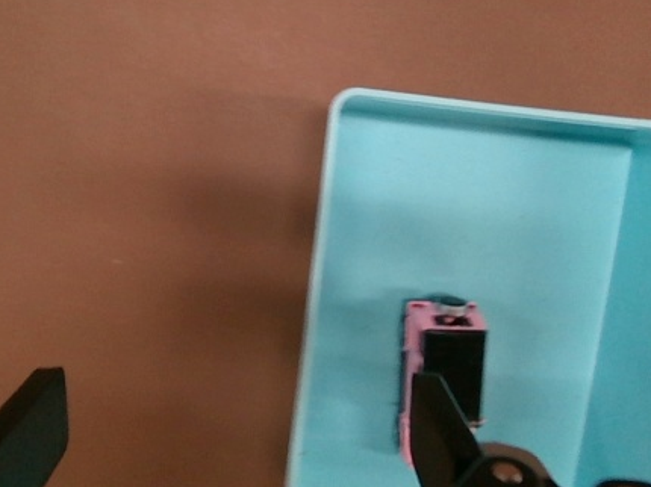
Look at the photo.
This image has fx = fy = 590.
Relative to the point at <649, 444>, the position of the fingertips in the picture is higher.
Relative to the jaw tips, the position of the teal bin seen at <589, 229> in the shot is higher.
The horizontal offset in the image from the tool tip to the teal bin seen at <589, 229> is 9.5 inches to the right.
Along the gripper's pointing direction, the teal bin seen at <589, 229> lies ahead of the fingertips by 10.5 inches.
